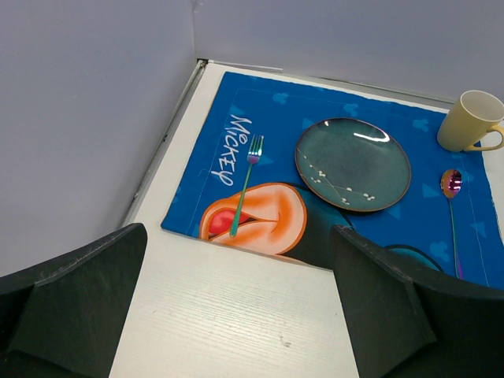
If you pull the yellow mug toward the centre of the photo, on which side of it are you, right or left? -> Left.
Would lifting the teal plate at (350, 163) straight up in the picture leave it on the left side of the image? -> No.
